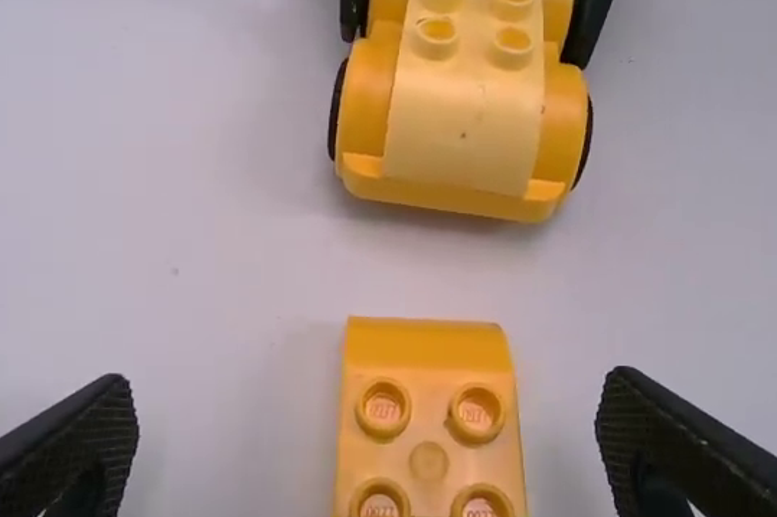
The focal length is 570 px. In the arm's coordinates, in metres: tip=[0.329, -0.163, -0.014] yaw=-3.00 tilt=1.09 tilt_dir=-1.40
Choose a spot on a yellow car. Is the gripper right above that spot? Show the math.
Yellow car: pixel (464, 121)
Spot straight below the gripper: (368, 405)
Offset right in the image ≈ 0.021 m
Offset up in the image ≈ 0.057 m
Image right, in the arm's axes = (cos(yaw), sin(yaw)) = (cos(-3.00), sin(-3.00)) = (-0.990, -0.141)
Image up, in the arm's axes = (-sin(yaw), cos(yaw)) = (0.141, -0.990)
Move = offset right * image right + offset up * image up = 0.021 * (-0.990, -0.141) + 0.057 * (0.141, -0.990) = (-0.013, -0.059) m
New position = tip + move = (0.329, -0.163) + (-0.013, -0.059) = (0.316, -0.222) m
Distance to move = sqrt((-0.013)^2 + (-0.059)^2) = 0.060 m
Lined up (within 0.02 m)? 0.060 >= 0.02, so no
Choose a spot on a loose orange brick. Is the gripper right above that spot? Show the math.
Loose orange brick: pixel (430, 425)
Spot straight below the gripper: (368, 405)
Offset right in the image ≈ 0.011 m
Offset up in the image ≈ -0.004 m
Image right, in the arm's axes = (cos(yaw), sin(yaw)) = (cos(-3.00), sin(-3.00)) = (-0.990, -0.141)
Image up, in the arm's axes = (-sin(yaw), cos(yaw)) = (0.141, -0.990)
Move = offset right * image right + offset up * image up = 0.011 * (-0.990, -0.141) + (-0.004) * (0.141, -0.990) = (-0.011, 0.002) m
New position = tip + move = (0.329, -0.163) + (-0.011, 0.002) = (0.318, -0.161) m
Distance to move = sqrt((-0.011)^2 + 0.002^2) = 0.011 m
Lined up (within 0.02 m)? 0.011 < 0.02, so yes
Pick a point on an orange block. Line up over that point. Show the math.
Orange block: pixel (430, 462)
Spot straight below the gripper: (368, 405)
Offset right in the image ≈ 0.010 m
Offset up in the image ≈ -0.009 m
Image right, in the arm's axes = (cos(yaw), sin(yaw)) = (cos(-3.00), sin(-3.00)) = (-0.990, -0.141)
Image up, in the arm's axes = (-sin(yaw), cos(yaw)) = (0.141, -0.990)
Move = offset right * image right + offset up * image up = 0.010 * (-0.990, -0.141) + (-0.009) * (0.141, -0.990) = (-0.011, 0.007) m
New position = tip + move = (0.329, -0.163) + (-0.011, 0.007) = (0.318, -0.156) m
Distance to move = sqrt((-0.011)^2 + 0.007^2) = 0.013 m
Lined up to begin with (within 0.02 m)? 0.013 < 0.02, so yes
